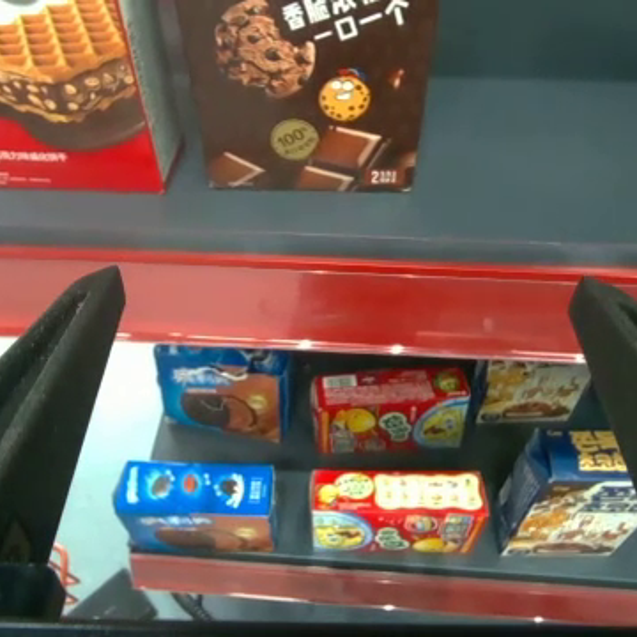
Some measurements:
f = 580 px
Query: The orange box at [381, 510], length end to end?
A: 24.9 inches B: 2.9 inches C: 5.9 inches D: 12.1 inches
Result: C
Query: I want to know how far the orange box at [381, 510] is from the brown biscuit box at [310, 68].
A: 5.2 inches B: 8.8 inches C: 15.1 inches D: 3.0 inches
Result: C
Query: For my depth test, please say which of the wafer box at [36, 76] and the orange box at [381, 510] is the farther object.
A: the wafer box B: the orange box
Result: B
